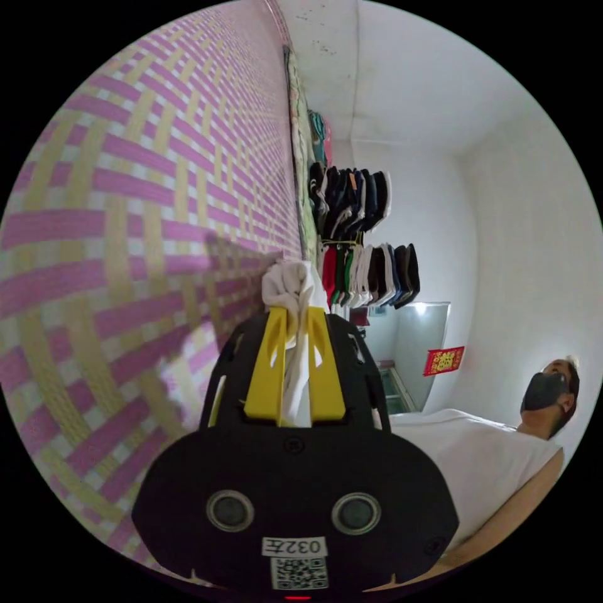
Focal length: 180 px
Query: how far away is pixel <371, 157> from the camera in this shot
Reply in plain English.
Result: In this image, the depth of pixel <371, 157> is roughly 180.4 centimeters.
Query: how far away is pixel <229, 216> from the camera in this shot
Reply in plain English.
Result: In this image, the depth of pixel <229, 216> is roughly 19.5 centimeters.
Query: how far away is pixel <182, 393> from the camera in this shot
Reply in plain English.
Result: In this image, the depth of pixel <182, 393> is roughly 10.5 centimeters.
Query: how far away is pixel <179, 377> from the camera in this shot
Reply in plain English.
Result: In this image, the depth of pixel <179, 377> is roughly 10.7 centimeters.
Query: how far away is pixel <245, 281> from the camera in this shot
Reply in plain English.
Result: In this image, the depth of pixel <245, 281> is roughly 23.5 centimeters.
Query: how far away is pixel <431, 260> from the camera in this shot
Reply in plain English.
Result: In this image, the depth of pixel <431, 260> is roughly 201.0 centimeters.
